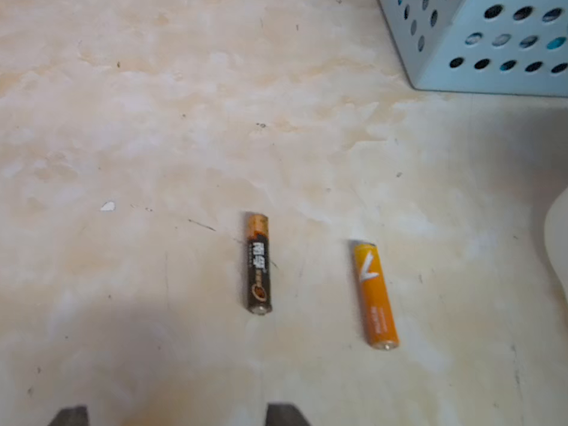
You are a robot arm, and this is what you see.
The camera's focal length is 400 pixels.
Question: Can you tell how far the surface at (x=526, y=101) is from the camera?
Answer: 11.7 inches

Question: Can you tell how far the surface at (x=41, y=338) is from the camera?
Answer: 5.9 inches

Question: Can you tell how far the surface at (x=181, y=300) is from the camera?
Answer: 6.9 inches

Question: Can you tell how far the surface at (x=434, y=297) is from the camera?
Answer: 8.2 inches

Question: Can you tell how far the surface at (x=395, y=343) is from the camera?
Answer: 7.3 inches

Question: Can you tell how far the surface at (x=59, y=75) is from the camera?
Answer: 8.9 inches

